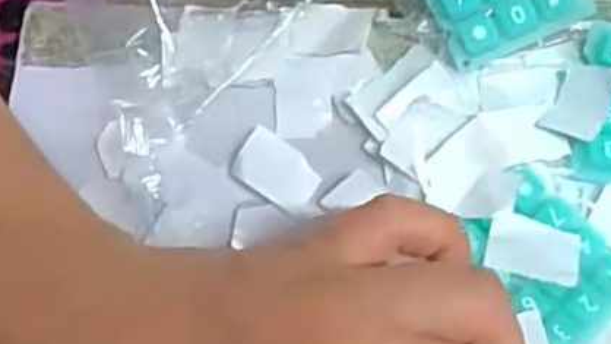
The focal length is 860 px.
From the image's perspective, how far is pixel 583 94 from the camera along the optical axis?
11.68 inches

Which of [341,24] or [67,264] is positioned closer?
[67,264]

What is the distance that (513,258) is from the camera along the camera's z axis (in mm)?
274

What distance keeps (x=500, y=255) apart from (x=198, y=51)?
0.131 m

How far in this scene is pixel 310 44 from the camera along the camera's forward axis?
1.041ft

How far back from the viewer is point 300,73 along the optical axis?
0.315 meters

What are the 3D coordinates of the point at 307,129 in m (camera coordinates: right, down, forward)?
(0.001, -0.015, 0.310)

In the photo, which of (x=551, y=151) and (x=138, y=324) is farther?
(x=551, y=151)

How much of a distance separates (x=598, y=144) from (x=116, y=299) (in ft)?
0.550

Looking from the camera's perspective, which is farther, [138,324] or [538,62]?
[538,62]

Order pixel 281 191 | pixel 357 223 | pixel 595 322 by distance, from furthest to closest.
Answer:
pixel 281 191 > pixel 595 322 > pixel 357 223

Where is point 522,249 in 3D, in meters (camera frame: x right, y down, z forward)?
(0.070, 0.025, 0.274)

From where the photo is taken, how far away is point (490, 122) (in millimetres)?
297

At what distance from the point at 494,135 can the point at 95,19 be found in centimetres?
15.5

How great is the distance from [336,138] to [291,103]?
0.021m

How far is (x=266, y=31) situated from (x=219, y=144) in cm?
4.5

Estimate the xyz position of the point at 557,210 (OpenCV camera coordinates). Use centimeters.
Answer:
(8.5, 1.3, 28.4)

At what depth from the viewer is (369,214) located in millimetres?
235

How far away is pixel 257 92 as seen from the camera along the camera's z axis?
315 mm

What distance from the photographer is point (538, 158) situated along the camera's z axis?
0.968ft

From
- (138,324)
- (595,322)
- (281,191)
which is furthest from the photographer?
(281,191)

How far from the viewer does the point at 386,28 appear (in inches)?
12.50
